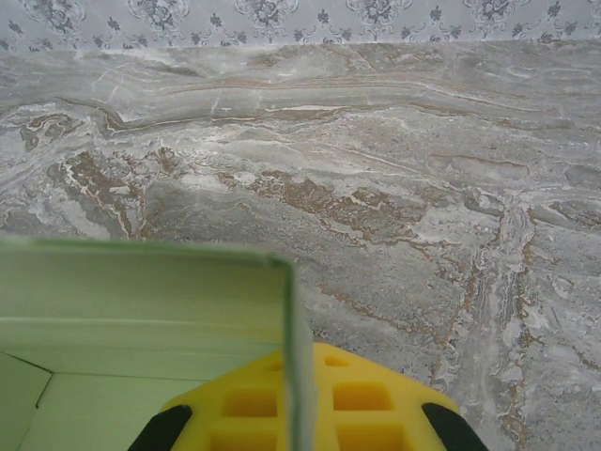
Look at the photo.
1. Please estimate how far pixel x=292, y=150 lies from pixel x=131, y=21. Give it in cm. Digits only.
26.9
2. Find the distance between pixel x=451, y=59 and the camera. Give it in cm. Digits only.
35.1
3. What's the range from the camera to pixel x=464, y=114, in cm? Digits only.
30.1
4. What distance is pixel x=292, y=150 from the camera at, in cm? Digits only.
28.6
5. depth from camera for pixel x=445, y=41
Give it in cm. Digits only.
37.0
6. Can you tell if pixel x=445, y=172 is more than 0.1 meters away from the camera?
Yes.
